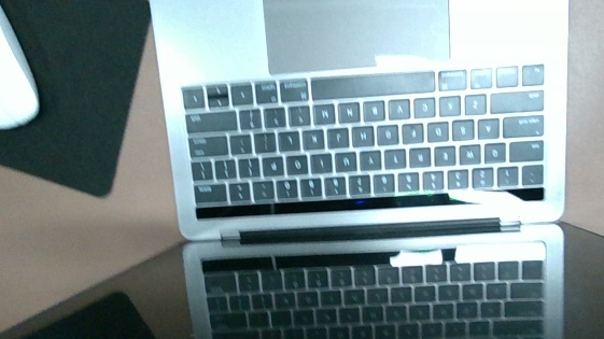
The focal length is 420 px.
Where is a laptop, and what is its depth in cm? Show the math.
Pixel: (359, 90)
Opposite edges: (163, 99), (566, 82)
Size in the image = √((566 - 163)² + (99 - 82)²) = 403 px
Real size ≈ 30.1 cm
Depth = focal length × real size / size in the image = 420 × 30.1 / 403 = 31.4 cm
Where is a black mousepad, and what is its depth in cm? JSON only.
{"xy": [81, 28], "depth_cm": 31.9}
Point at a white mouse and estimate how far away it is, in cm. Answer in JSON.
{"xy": [14, 88], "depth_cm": 31.1}
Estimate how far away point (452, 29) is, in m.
0.301
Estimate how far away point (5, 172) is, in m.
0.341
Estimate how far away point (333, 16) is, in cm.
30.3
